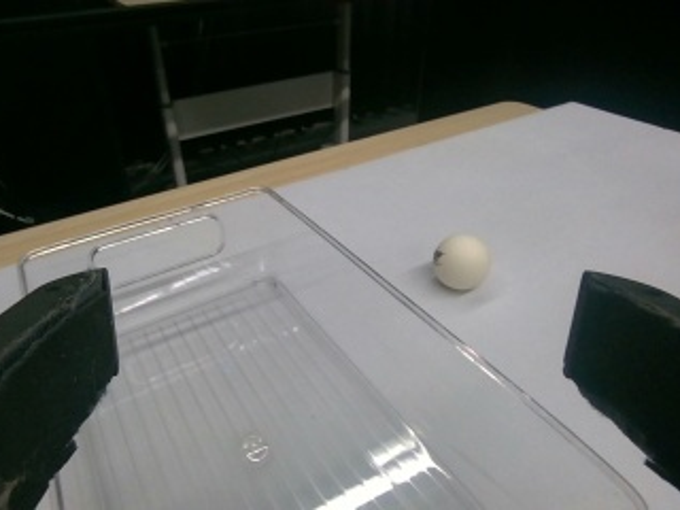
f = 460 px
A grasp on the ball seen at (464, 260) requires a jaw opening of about 4.0 centimeters.
